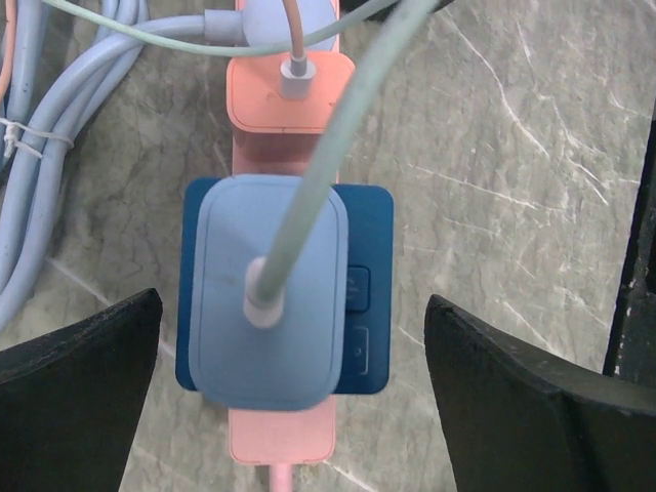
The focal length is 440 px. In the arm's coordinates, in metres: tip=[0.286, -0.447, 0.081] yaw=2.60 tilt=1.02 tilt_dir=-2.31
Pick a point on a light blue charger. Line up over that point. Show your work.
Light blue charger: pixel (261, 369)
Spot straight below the gripper: (257, 297)
Offset right in the picture ~ -0.024 m
Offset up in the picture ~ -0.011 m
Picture right, in the arm's axes = (cos(yaw), sin(yaw)) = (cos(2.60), sin(2.60)) = (-0.857, 0.516)
Picture up, in the arm's axes = (-sin(yaw), cos(yaw)) = (-0.516, -0.857)
Move = offset right * picture right + offset up * picture up = -0.024 * (-0.857, 0.516) + (-0.011) * (-0.516, -0.857) = (0.026, -0.003) m
Goal = tip + move = (0.286, -0.447) + (0.026, -0.003) = (0.312, -0.450) m
Length of the move = sqrt(0.026**2 + (-0.003)**2) = 0.026 m
Lined up before the move (within 0.02 m)? 0.026 >= 0.02, so no
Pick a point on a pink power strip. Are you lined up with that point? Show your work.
Pink power strip: pixel (280, 440)
Spot straight below the gripper: (257, 297)
Offset right in the picture ~ 0.005 m
Offset up in the picture ~ -0.057 m
Picture right, in the arm's axes = (cos(yaw), sin(yaw)) = (cos(2.60), sin(2.60)) = (-0.857, 0.516)
Picture up, in the arm's axes = (-sin(yaw), cos(yaw)) = (-0.516, -0.857)
Move = offset right * picture right + offset up * picture up = 0.005 * (-0.857, 0.516) + (-0.057) * (-0.516, -0.857) = (0.025, 0.051) m
Goal = tip + move = (0.286, -0.447) + (0.025, 0.051) = (0.311, -0.396) m
Length of the move = sqrt(0.025**2 + 0.051**2) = 0.057 m
Lined up (within 0.02 m)? 0.057 >= 0.02, so no
